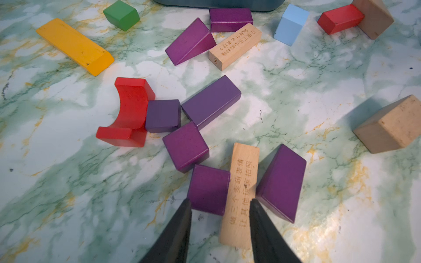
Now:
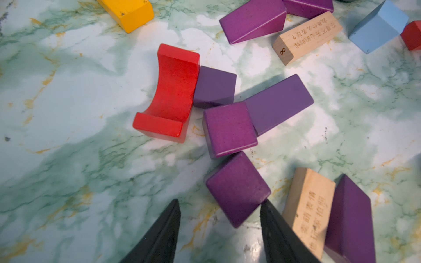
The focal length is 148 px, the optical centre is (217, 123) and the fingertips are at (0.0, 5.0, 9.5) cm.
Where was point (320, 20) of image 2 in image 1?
[242, 31]
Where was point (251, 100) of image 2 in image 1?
[189, 102]
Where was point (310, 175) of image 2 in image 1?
[237, 147]
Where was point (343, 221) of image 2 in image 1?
[270, 176]
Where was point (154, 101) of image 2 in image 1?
[117, 119]
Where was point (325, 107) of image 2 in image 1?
[258, 95]
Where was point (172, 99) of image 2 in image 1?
[131, 115]
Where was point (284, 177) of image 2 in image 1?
[228, 155]
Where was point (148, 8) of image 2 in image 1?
[108, 55]
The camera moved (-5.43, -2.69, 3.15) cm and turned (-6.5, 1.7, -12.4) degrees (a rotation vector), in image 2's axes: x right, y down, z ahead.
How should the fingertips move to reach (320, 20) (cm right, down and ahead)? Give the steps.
In image 1: (242, 31)
Lens distortion: small
Corrected for the turn = (242, 31) rotated by (6.5, -1.7, 12.4) degrees = (262, 15)
Shift in x = 262 - 320 = -58 px
Pixels from centre = 262 - 217 = 45 px
Depth = (focal length · move right - pixels from centre · move ahead) / shift = (148 · (-5.43) - 45 · 3.15) / (-58) = (-803.64 - 141.75) / (-58) = -945.39 / (-58) = 16.3 cm
Right of the camera ≈ 11.4 cm
Down from the camera ≈ -10.6 cm
From the fingertips = (right, down, depth) - fingertips = (11.4, -10.6, 16.3) - (0.0, 5.0, 9.5) = (11.4, -15.6, 6.8) cm
Between the fingers? no
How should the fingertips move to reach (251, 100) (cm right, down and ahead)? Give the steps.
In image 1: (189, 102)
Lens distortion: small
Corrected for the turn = (189, 102) rotated by (6.5, -1.7, 12.4) degrees = (191, 78)
Shift in x = 191 - 251 = -60 px
Pixels from centre = 191 - 217 = -26 px
Depth = (focal length · move right - pixels from centre · move ahead) / shift = (148 · (-5.43) - (-26) · 3.15) / (-60) = (-803.64 - (-81.9)) / (-60) = -721.74 / (-60) = 12.0 cm
Right of the camera ≈ 2.7 cm
Down from the camera ≈ -1.7 cm
From the fingertips = (right, down, depth) - fingertips = (2.7, -1.7, 12.0) - (0.0, 5.0, 9.5) = (2.7, -6.7, 2.5) cm
Between the fingers? no
